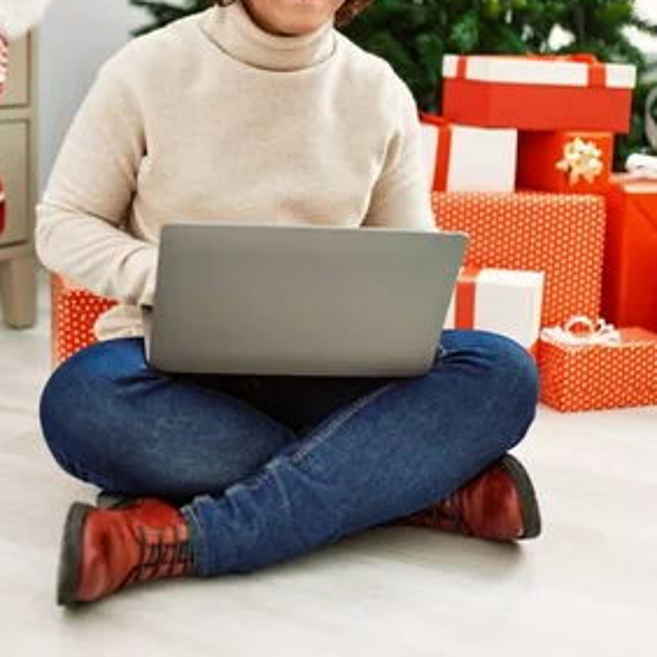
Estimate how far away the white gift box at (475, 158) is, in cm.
228.3
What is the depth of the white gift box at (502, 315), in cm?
210.9
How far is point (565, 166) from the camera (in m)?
2.283
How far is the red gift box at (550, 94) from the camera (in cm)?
229.7
